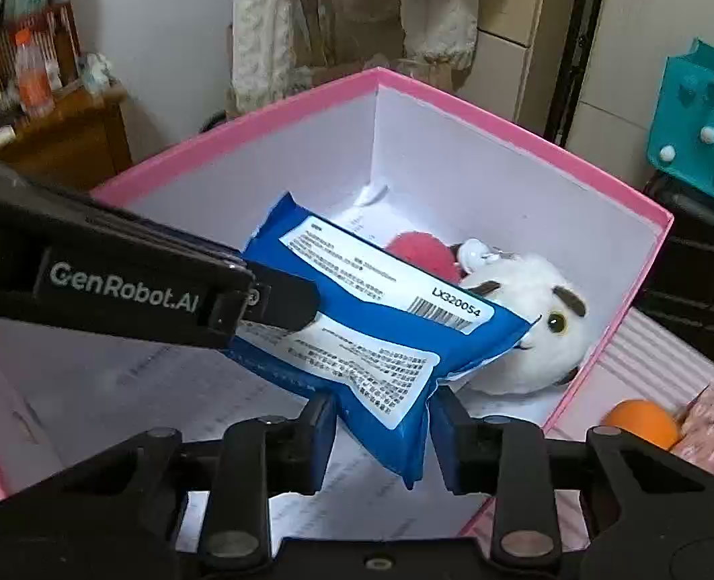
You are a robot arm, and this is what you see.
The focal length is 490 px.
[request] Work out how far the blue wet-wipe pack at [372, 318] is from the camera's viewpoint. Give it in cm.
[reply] 17.1 cm
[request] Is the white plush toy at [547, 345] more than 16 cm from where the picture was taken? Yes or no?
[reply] yes
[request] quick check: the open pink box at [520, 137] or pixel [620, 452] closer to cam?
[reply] pixel [620, 452]
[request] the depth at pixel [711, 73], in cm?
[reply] 53.6 cm
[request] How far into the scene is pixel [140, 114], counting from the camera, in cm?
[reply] 129.2 cm
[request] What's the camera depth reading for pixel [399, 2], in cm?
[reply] 100.4 cm
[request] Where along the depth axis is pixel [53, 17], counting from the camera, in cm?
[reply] 84.2 cm
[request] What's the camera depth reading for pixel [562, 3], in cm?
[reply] 93.2 cm
